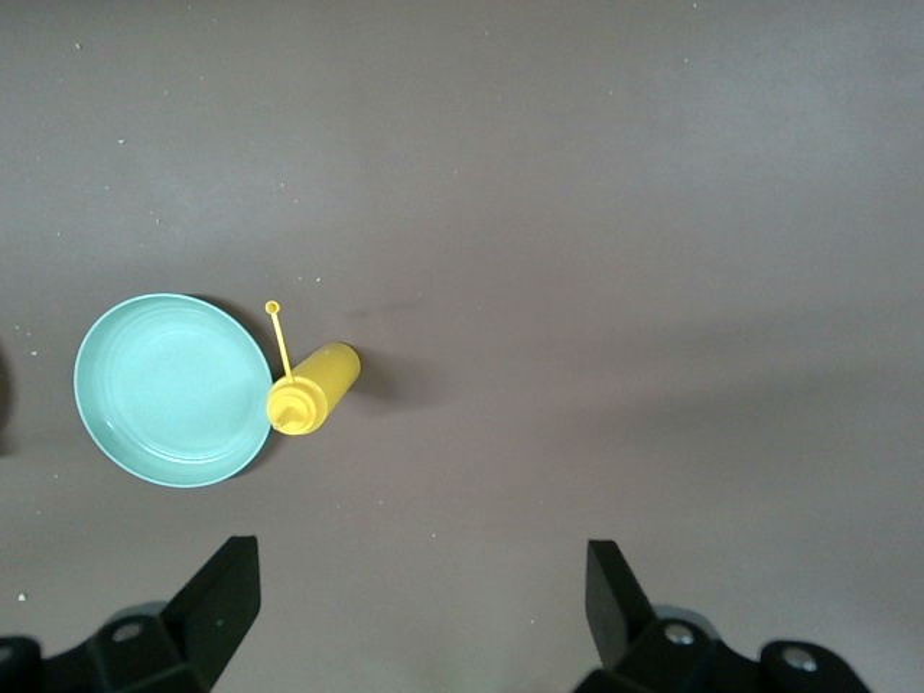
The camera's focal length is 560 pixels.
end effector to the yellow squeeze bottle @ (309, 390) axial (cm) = 27
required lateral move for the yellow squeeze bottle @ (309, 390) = left
